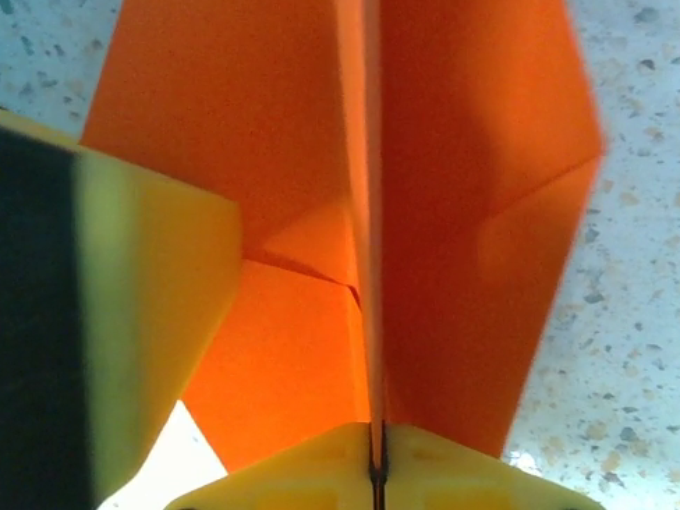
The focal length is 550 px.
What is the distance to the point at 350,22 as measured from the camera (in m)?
0.092

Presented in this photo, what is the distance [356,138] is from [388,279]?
26 millimetres

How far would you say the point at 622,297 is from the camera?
0.098m

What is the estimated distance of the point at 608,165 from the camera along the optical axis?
3.75 inches

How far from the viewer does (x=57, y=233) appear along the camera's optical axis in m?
0.046

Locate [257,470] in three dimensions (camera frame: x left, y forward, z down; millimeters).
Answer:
(11, 74, 29)

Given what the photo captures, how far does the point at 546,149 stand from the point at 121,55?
0.076 meters

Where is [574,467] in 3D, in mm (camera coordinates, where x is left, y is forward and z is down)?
(-46, 104, 42)

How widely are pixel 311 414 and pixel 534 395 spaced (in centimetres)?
4.4

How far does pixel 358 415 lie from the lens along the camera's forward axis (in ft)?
0.346

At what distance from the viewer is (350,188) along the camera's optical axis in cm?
9.8

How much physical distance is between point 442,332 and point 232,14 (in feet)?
0.221

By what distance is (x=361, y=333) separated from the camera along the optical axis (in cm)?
10.2

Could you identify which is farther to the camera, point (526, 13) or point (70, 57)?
point (70, 57)

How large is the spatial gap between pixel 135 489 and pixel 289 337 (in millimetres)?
54

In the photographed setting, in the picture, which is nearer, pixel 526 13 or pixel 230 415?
pixel 526 13

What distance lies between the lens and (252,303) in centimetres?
10.5

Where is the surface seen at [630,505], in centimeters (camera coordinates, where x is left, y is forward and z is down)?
(-5.7, 10.3, 4.9)

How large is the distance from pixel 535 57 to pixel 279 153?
0.156ft

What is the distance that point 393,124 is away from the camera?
0.095 meters
